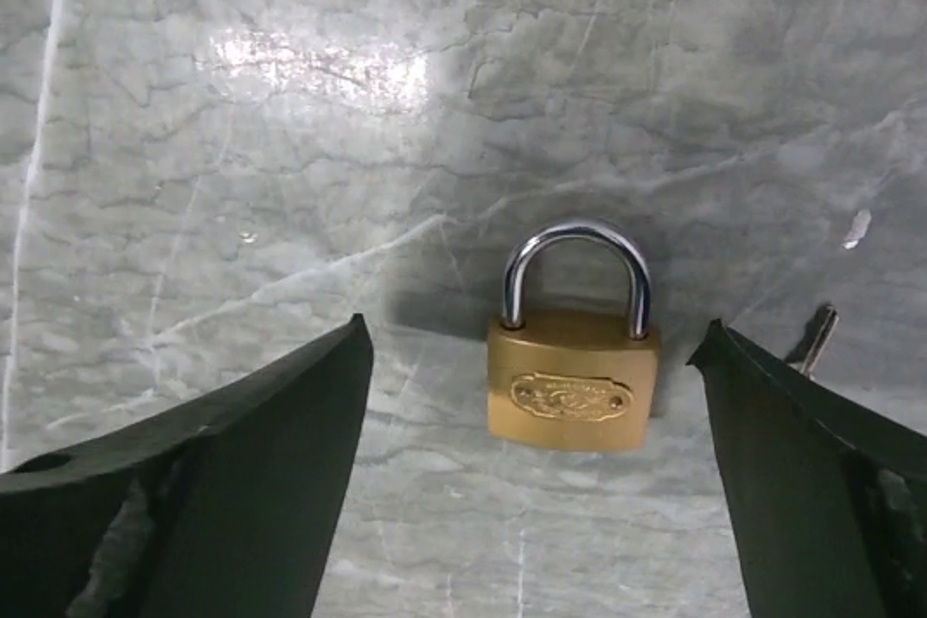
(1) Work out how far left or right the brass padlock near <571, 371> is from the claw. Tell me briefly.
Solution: Roughly 0.8 cm right.
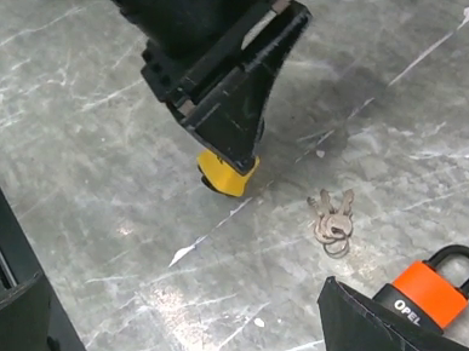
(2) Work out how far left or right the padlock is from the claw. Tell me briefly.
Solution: Roughly 14.8 cm right.
